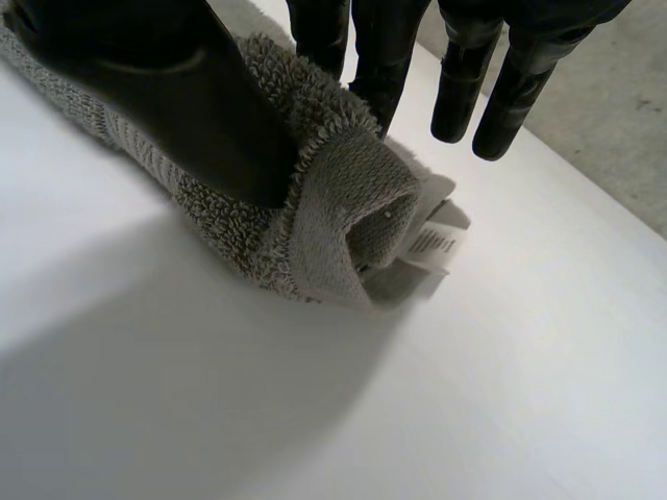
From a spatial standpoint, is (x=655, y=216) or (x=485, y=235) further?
(x=655, y=216)

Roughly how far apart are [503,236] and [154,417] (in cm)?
30.7

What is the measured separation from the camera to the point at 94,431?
15.5 centimetres

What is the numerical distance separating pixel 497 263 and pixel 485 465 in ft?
0.536

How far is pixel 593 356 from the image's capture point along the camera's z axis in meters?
0.313

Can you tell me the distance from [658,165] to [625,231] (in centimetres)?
11.2

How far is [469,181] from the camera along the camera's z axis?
39.3 cm

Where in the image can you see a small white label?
[433,248]

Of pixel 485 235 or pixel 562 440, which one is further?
pixel 485 235

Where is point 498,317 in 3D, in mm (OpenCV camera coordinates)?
(121, 51, 294)

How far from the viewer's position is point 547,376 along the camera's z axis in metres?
0.279

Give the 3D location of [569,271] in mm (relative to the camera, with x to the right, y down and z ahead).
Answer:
(220, 23, 375)

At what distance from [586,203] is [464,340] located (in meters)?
0.345

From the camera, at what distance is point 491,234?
1.159ft

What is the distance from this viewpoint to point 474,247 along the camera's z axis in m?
0.331

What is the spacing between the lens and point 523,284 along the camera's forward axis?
0.331 m

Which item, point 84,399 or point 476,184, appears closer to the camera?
point 84,399

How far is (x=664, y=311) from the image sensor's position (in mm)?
408
